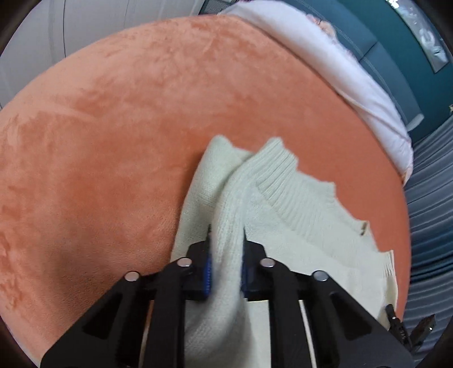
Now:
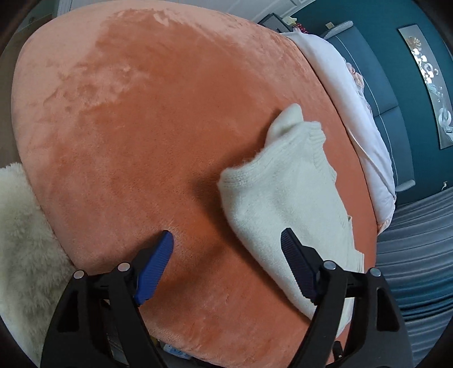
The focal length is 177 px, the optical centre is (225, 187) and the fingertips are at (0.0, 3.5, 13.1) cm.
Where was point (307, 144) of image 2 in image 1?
[254, 205]
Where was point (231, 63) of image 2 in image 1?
[96, 133]
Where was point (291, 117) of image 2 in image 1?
[215, 169]
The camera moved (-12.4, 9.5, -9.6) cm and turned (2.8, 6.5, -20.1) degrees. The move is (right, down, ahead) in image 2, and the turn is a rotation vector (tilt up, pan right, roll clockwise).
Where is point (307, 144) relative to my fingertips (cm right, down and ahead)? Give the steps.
In image 1: (254, 205)
Lens distortion: too large to triangulate
Depth by eye: about 22.8 cm
Right of the camera: about 11.6 cm
Down from the camera: about -6.2 cm
Offset = (right, down, depth) - fingertips = (11.6, -6.2, 22.8) - (0.0, 3.5, 13.1) = (11.6, -9.7, 9.7) cm
Would the fingertips close on that exact spot? no
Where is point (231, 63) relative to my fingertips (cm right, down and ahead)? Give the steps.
In image 1: (96, 133)
Lens distortion: too large to triangulate
Depth by eye: about 21.7 cm
Right of the camera: about 0.8 cm
Down from the camera: about -18.6 cm
Offset = (right, down, depth) - fingertips = (0.8, -18.6, 21.7) - (0.0, 3.5, 13.1) = (0.8, -22.1, 8.6) cm
Would the fingertips close on that exact spot? no
